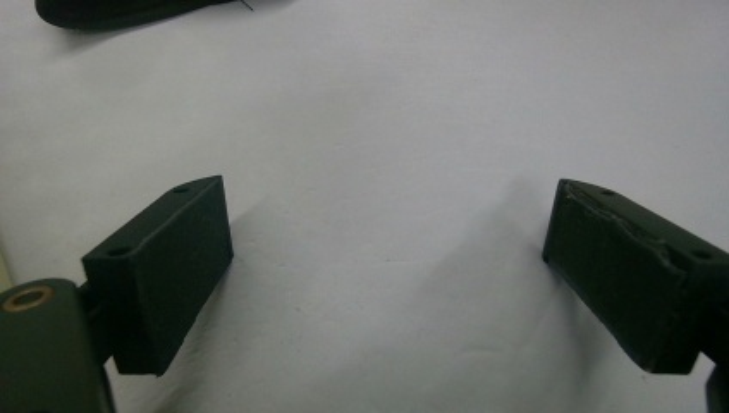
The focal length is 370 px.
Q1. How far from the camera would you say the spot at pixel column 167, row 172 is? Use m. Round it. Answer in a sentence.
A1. Looking through the camera, the spot at pixel column 167, row 172 is about 0.11 m away.

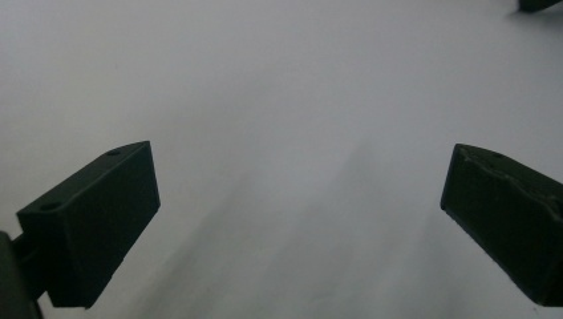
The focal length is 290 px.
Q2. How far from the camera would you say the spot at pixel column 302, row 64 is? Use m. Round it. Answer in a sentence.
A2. Looking through the camera, the spot at pixel column 302, row 64 is about 0.17 m away.

